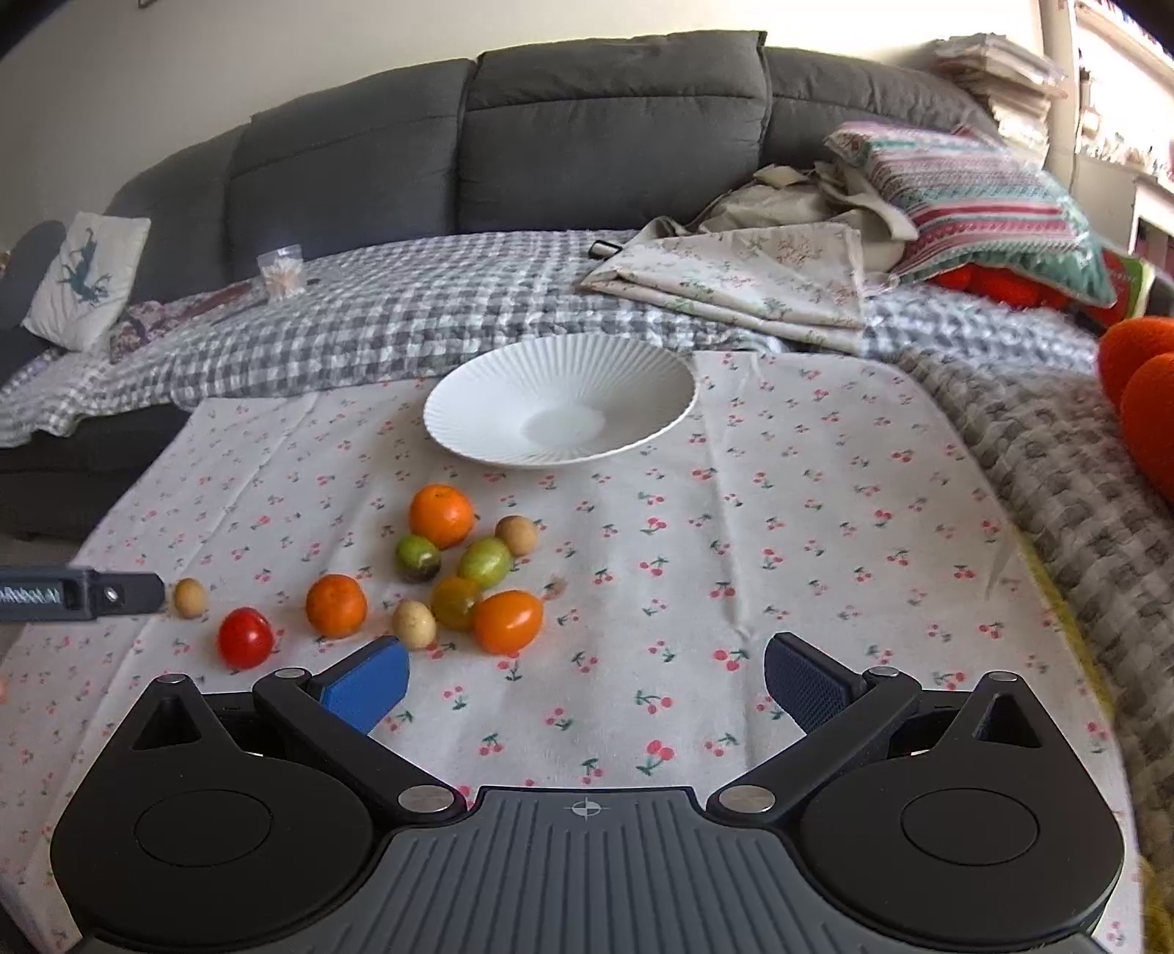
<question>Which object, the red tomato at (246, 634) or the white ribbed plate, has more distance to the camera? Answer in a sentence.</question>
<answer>The white ribbed plate is the farther one.</answer>
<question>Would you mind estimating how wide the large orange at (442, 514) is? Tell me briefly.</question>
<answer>Best guess: 4.3 cm.</answer>
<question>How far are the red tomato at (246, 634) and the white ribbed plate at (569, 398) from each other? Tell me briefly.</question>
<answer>About 33.1 cm.</answer>
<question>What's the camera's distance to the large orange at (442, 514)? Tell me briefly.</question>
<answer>About 34.1 cm.</answer>
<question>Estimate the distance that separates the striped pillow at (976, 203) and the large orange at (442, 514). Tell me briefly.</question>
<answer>Roughly 72.7 cm in a straight line.</answer>
